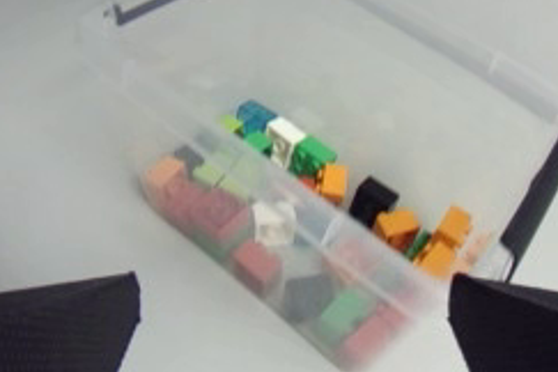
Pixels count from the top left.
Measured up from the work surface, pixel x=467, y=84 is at 15 cm.
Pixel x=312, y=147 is 3 cm above the work surface.
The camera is 35 cm above the work surface.
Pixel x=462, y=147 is 10 cm above the work surface.
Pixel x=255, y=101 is 3 cm above the work surface.
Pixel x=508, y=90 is 16 cm above the work surface.
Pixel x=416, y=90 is 13 cm above the work surface.
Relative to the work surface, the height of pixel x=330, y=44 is 12 cm.
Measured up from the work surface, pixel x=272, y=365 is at 0 cm.
